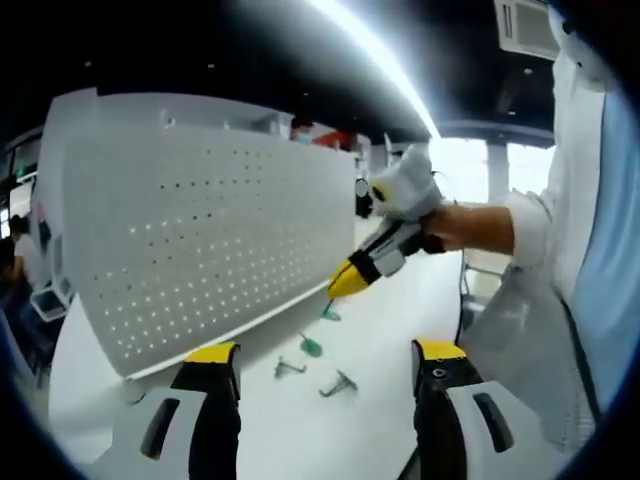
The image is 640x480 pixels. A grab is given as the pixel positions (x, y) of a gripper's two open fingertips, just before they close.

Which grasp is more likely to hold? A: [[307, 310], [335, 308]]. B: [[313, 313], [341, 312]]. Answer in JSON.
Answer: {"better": "B", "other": "slips"}

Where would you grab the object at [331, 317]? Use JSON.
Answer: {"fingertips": [[320, 322], [340, 314]]}

